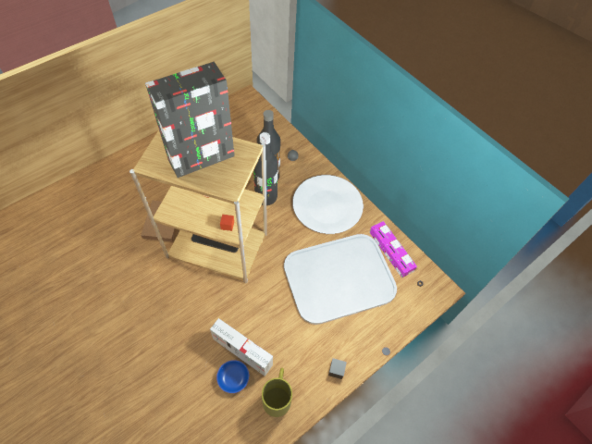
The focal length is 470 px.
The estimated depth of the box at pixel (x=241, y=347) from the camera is 1.23 m.
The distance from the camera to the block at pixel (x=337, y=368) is 1.26 m.
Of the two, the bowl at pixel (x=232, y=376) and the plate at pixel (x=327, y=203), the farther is the plate.
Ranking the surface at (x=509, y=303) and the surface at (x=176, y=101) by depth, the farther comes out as the surface at (x=509, y=303).
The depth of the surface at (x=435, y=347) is 2.05 m.
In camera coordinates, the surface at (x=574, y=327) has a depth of 2.12 m.
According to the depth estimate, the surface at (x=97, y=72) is 1.40 m from the camera.
